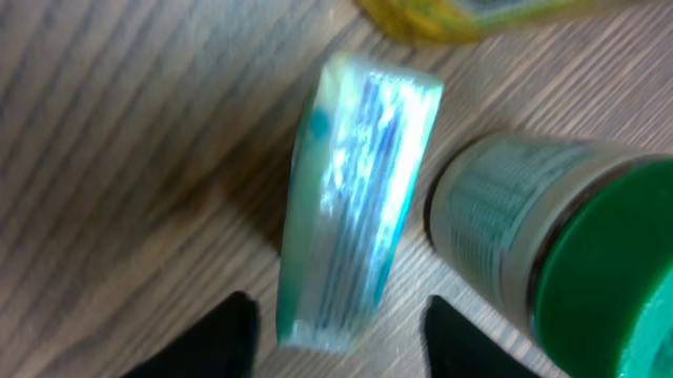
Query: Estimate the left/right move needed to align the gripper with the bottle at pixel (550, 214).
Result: 5.5cm to the right
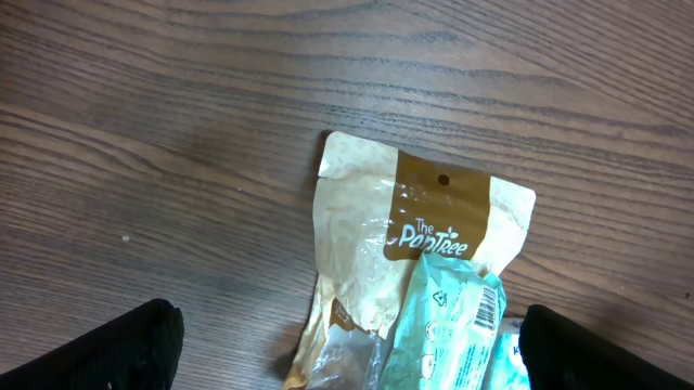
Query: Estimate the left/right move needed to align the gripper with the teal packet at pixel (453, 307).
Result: 6.1cm to the right
